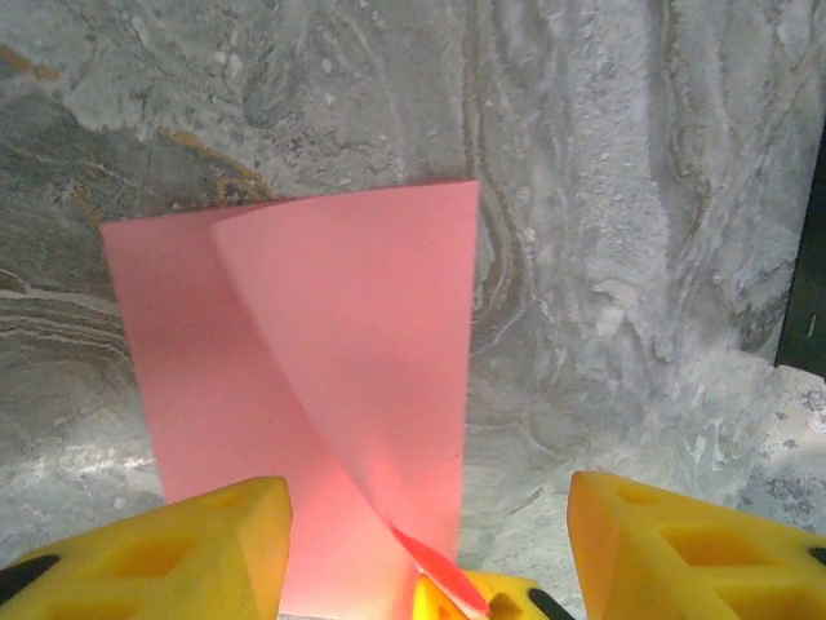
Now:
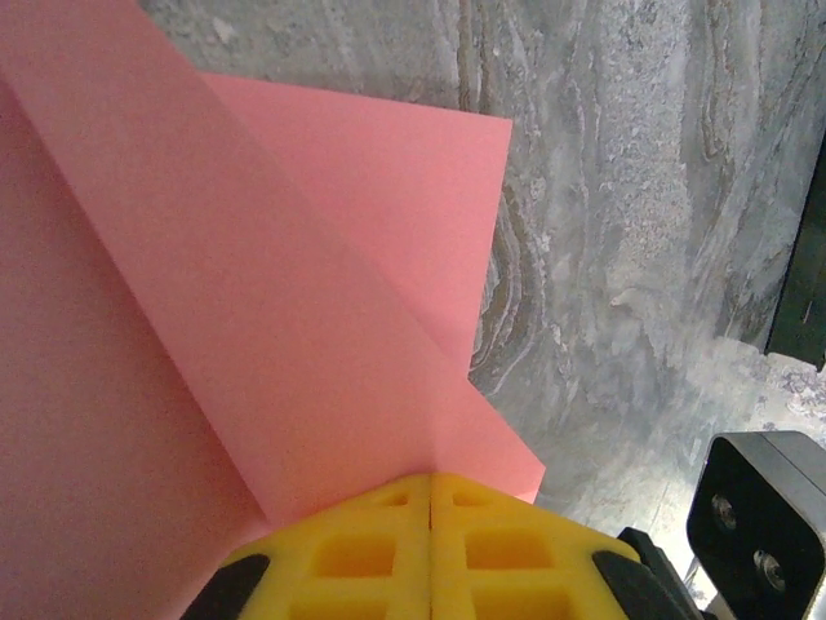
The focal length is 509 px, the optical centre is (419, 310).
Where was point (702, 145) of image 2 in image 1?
[673, 167]
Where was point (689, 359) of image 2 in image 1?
[681, 354]
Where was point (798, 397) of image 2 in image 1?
[818, 414]
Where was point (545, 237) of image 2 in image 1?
[530, 230]
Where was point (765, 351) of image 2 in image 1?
[776, 364]
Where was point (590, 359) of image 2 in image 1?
[576, 334]
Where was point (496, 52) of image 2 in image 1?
[488, 103]
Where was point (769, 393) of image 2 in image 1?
[790, 410]
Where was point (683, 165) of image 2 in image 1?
[654, 183]
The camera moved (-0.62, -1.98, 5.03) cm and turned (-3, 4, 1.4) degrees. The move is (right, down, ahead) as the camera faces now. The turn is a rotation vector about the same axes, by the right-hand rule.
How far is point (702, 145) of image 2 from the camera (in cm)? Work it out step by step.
In image 1: (673, 167)
Lens distortion: small
Corrected for the turn = (673, 167) rotated by (3, -4, -1.4) degrees = (630, 137)
Disparity in x = 630 - 702 = -72 px
Pixels from centre = 630 - 419 = 211 px
Depth = (focal length * move right - pixels from centre * move ahead) / disparity = (509 * (-0.62) - 211 * 5.03) / (-72) = (-315.58 - 1061.33) / (-72) = -1376.91 / (-72) = 19.1 cm
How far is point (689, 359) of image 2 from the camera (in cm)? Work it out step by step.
In image 1: (681, 354)
Lens distortion: small
Corrected for the turn = (681, 354) rotated by (3, -4, -1.4) degrees = (638, 320)
Disparity in x = 638 - 689 = -51 px
Pixels from centre = 638 - 419 = 219 px
Depth = (focal length * move right - pixels from centre * move ahead) / disparity = (509 * (-0.62) - 219 * 5.03) / (-51) = (-315.58 - 1101.57) / (-51) = -1417.15 / (-51) = 27.8 cm
